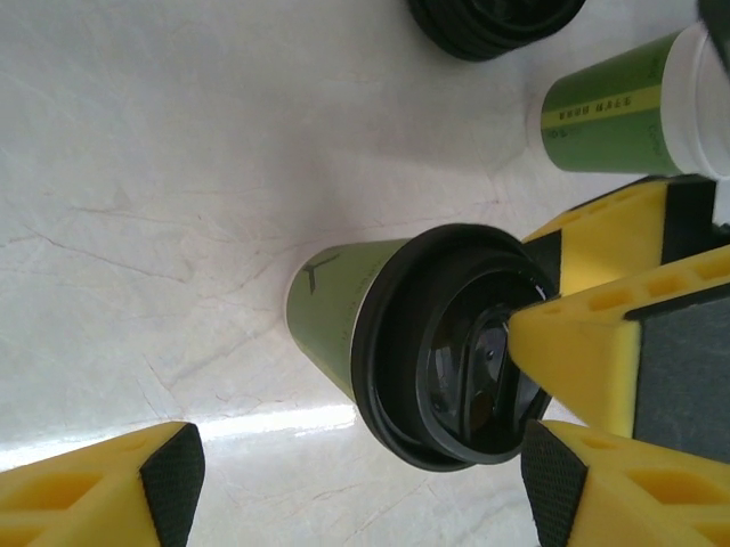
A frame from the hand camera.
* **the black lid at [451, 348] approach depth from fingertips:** 49 millimeters
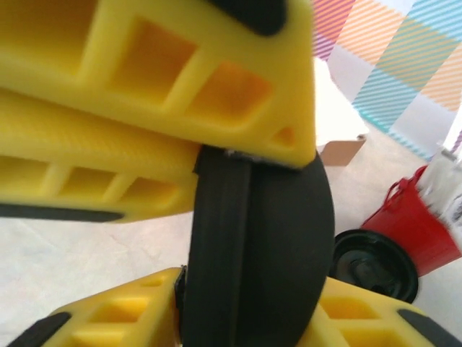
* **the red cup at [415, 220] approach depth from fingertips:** 170 millimeters
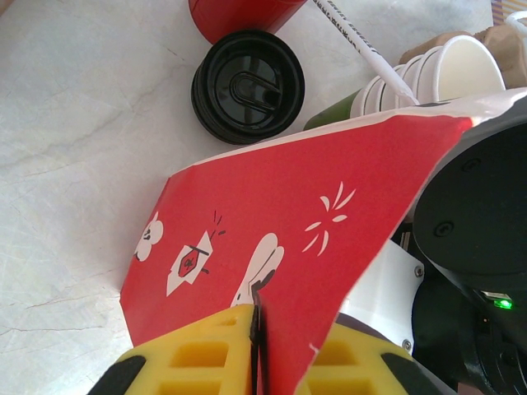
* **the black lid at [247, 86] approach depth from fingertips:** 231 millimeters
